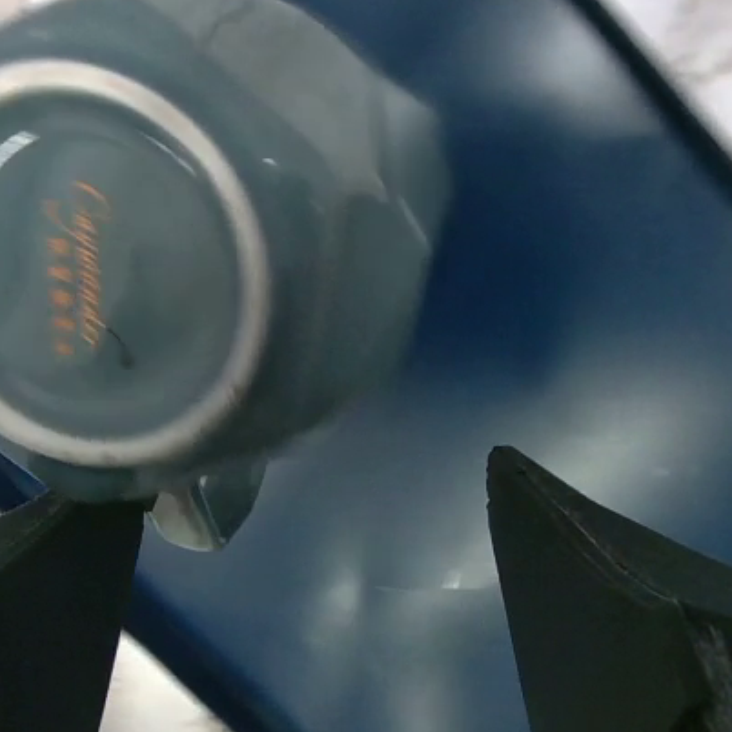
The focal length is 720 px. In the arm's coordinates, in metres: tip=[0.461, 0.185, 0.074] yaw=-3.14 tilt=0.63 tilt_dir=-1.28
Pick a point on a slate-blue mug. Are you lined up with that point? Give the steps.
Slate-blue mug: at (121, 243)
Going straight down, the gripper lands at: (361, 393)
Offset right in the image ≈ -0.011 m
Offset up in the image ≈ 0.050 m
Image right, in the arm's axes = (cos(yaw), sin(yaw)) = (cos(-3.14), sin(-3.14)) = (-1.000, -0.002)
Image up, in the arm's axes = (-sin(yaw), cos(yaw)) = (0.002, -1.000)
Move = offset right · image right + offset up · image up = -0.011 · (-1.000, -0.002) + 0.050 · (0.002, -1.000) = (0.011, -0.050) m
Goal = tip + move = (0.461, 0.185) + (0.011, -0.050) = (0.472, 0.135) m
Distance to move = √(0.011² + (-0.050)²) = 0.051 m
Lined up (within 0.02 m)? 0.051 ≥ 0.02, so no
